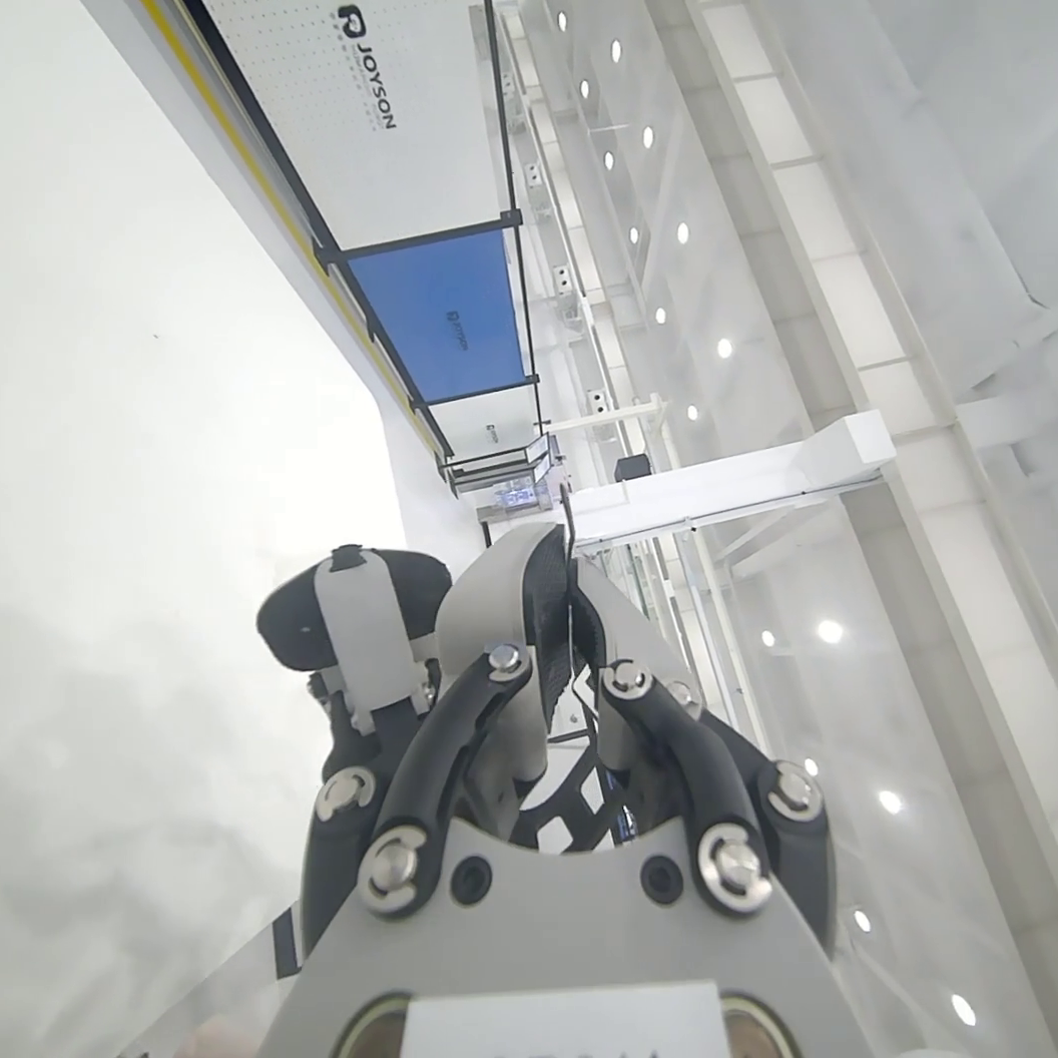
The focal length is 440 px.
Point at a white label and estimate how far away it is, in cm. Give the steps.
Location: (656, 1019)
Edge pixels: (407, 1019), (721, 1019)
Apparent size = 721 - 407 = 314 px
True size ≈ 3.3 cm
Depth = focal length · true size / apparent size = 440 · 3.3 / 314 = 4.6 cm
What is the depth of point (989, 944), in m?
2.762
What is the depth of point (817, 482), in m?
3.131
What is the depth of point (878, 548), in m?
3.211
